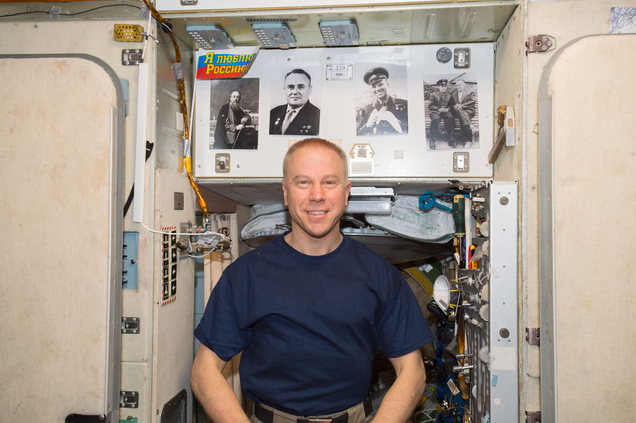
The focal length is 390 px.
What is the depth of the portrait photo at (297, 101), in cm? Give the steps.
Endpoints: (295, 68), (295, 135)
True size ≈ 21.6 cm
Size in the image = 135 - 68 = 67 px
Distance = focal length * true size / size in the image = 390 * 21.6 / 67 = 125.7 cm
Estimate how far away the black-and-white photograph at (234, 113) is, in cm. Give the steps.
Endpoints: (234, 79), (234, 148)
True size ≈ 22.8 cm
Size in the image = 148 - 79 = 69 px
Distance = focal length * true size / size in the image = 390 * 22.8 / 69 = 128.9 cm
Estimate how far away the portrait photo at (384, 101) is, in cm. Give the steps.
Endpoints: (382, 61), (381, 134)
True size ≈ 23.2 cm
Size in the image = sqrt((382 - 381)^2 + (134 - 61)^2) = 73 px
Distance = focal length * true size / size in the image = 390 * 23.2 / 73 = 123.9 cm
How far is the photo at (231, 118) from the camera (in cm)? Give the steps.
Endpoints: (236, 78), (236, 149)
True size ≈ 23.0 cm
Size in the image = 149 - 78 = 71 px
Distance = focal length * true size / size in the image = 390 * 23.0 / 71 = 126.3 cm
